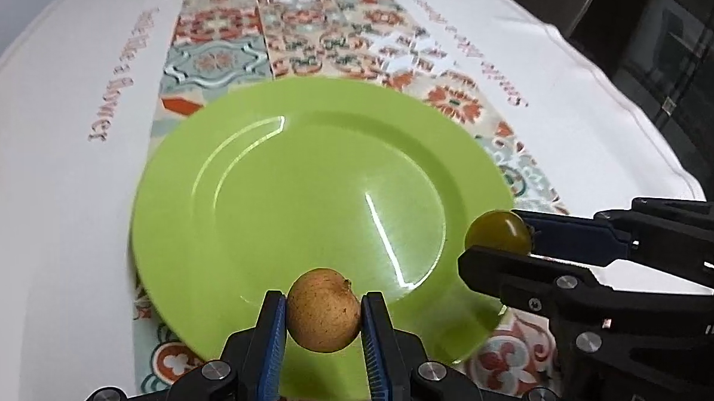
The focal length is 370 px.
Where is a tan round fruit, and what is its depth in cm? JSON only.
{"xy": [322, 303], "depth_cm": 10.6}
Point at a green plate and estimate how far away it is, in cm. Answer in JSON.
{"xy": [292, 176], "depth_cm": 22.2}
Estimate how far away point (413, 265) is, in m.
0.191
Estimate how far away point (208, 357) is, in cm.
13.8
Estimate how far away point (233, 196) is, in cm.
20.9
